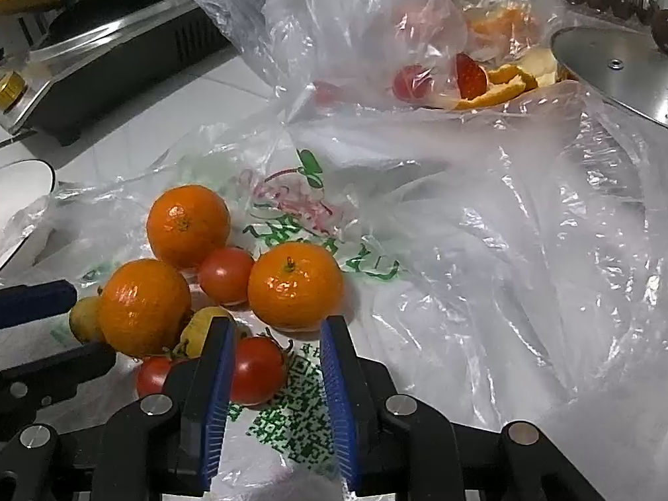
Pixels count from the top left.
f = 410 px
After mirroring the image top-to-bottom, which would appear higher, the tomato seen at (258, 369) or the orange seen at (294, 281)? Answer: the tomato
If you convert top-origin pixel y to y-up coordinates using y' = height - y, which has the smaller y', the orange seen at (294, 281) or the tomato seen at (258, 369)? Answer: the tomato
